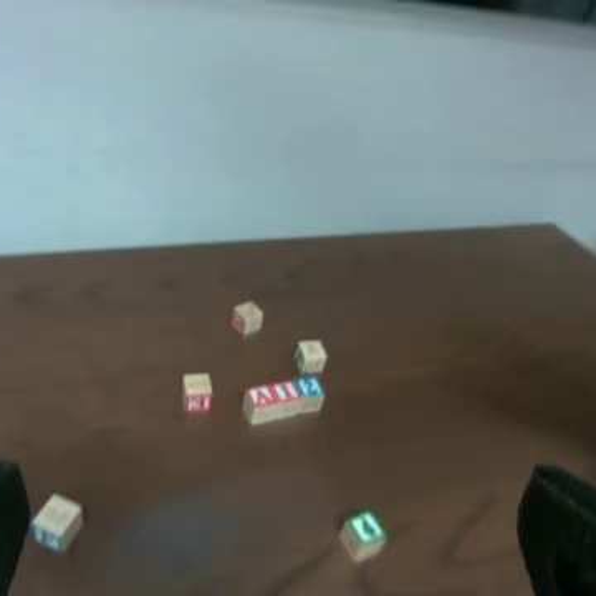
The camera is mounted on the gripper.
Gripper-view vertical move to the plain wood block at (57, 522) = Down
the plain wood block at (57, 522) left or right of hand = Left
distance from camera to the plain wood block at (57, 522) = 18 inches
